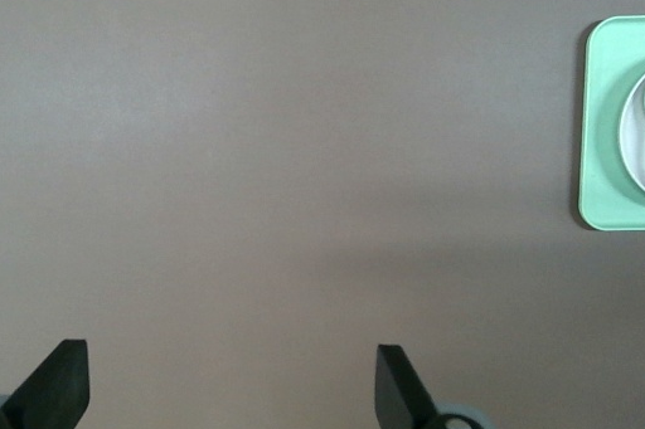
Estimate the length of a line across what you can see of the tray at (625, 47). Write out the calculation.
Actual size: about 26.6 cm
Opposite edges: (621, 16), (621, 229)
Apparent size = 229 - 16 = 213 px
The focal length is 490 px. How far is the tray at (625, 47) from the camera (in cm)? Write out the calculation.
Depth = focal length * actual size / apparent size = 490 * 26.6 / 213 = 61.2 cm
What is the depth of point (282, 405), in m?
0.66
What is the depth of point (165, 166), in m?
0.63
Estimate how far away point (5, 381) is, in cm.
66.0
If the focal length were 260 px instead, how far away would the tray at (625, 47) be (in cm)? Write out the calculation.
Depth = focal length * actual size / apparent size = 260 * 26.6 / 213 = 32.5 cm
